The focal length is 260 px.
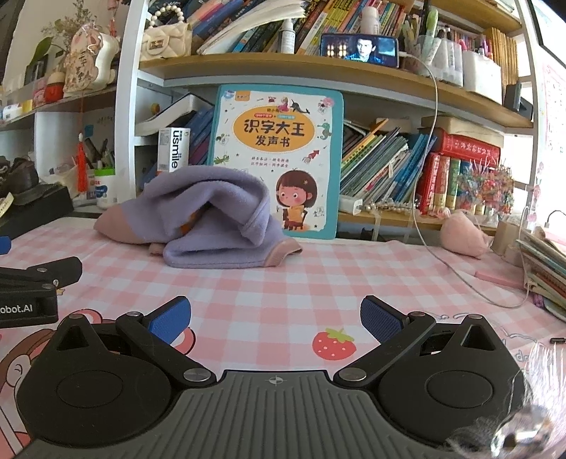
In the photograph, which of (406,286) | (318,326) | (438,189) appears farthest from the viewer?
(438,189)

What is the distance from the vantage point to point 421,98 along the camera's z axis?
1.557 feet

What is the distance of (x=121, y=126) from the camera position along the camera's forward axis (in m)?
0.425

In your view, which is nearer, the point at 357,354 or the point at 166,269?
the point at 357,354

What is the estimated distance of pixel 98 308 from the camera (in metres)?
0.219

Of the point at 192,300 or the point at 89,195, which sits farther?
the point at 89,195

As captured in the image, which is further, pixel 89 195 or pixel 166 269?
pixel 89 195

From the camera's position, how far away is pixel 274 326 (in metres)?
0.229

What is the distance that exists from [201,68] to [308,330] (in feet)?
1.661

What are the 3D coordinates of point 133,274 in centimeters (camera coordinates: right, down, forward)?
(-17.2, 4.8, 29.1)

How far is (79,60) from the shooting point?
1.219 ft

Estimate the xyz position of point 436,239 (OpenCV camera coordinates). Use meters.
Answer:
(0.329, 0.009, 0.462)

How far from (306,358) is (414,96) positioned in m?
0.582

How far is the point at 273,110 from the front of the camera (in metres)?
0.449

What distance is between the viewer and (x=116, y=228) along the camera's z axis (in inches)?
14.22

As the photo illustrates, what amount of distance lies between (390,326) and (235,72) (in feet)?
1.824

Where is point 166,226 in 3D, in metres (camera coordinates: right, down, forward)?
(-0.142, -0.012, 0.332)

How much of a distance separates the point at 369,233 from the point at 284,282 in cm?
26.0

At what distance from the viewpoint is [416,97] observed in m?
0.478

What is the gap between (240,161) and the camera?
1.498ft

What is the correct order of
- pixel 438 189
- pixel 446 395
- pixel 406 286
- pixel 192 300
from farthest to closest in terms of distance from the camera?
pixel 438 189
pixel 406 286
pixel 192 300
pixel 446 395

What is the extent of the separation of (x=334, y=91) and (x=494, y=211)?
1.541ft

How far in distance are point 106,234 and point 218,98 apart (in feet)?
1.062
